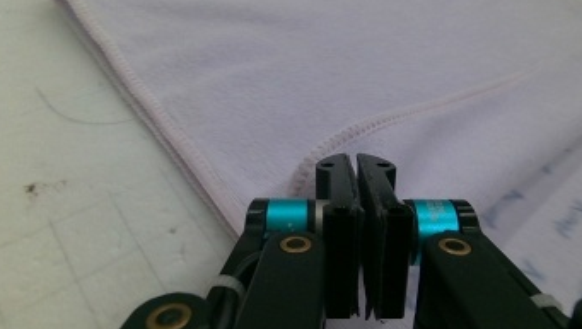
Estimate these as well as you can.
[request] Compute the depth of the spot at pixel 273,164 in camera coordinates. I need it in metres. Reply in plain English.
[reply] Maybe 0.158m.
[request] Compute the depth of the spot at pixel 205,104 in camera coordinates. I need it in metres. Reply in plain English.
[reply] Maybe 0.175m.
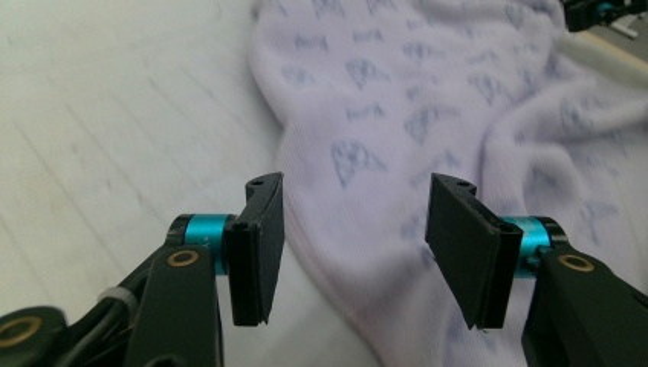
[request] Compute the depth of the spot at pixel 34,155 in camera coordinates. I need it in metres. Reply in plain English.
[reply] Maybe 0.134m.
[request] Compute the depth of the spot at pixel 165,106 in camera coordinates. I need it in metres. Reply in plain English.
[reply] Maybe 0.166m.
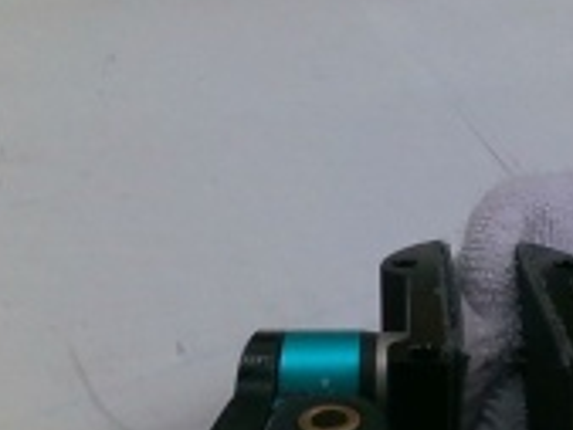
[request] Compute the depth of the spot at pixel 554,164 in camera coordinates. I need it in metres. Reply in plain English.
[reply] Maybe 0.249m.
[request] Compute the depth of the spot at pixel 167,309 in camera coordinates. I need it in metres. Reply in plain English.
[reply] Maybe 0.192m.
